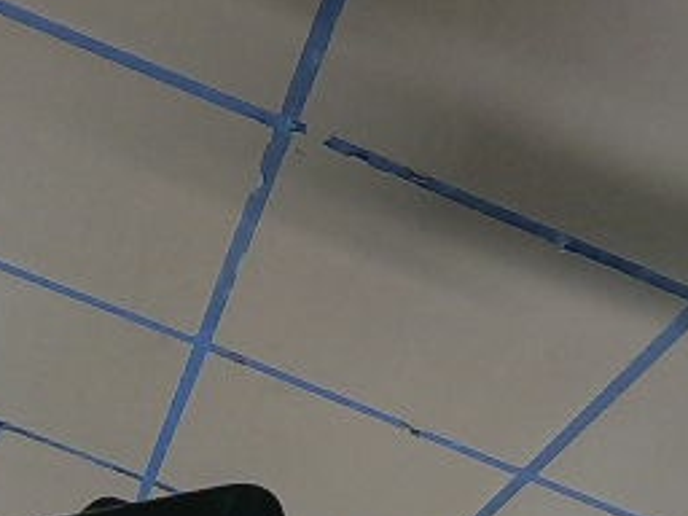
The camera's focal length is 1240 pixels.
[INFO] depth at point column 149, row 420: 93 cm
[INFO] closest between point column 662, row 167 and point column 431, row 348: point column 662, row 167
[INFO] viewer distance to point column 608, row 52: 54 cm
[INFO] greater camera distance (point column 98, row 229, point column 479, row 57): point column 98, row 229
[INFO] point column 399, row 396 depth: 80 cm
